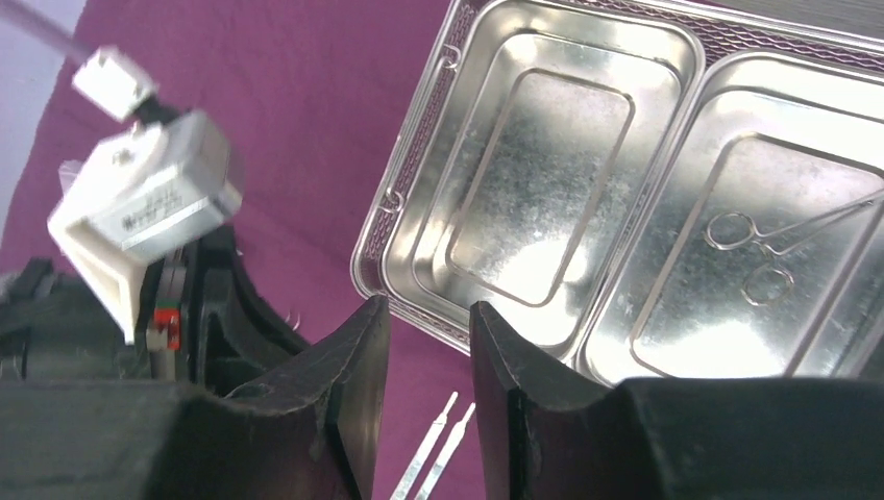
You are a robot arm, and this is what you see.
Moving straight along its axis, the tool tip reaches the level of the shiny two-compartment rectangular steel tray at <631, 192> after 16.1 centimetres.
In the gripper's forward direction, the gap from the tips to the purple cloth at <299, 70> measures 34.8 centimetres.
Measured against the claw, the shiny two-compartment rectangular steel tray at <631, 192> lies right.
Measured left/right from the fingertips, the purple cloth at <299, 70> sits 13.2 centimetres left.
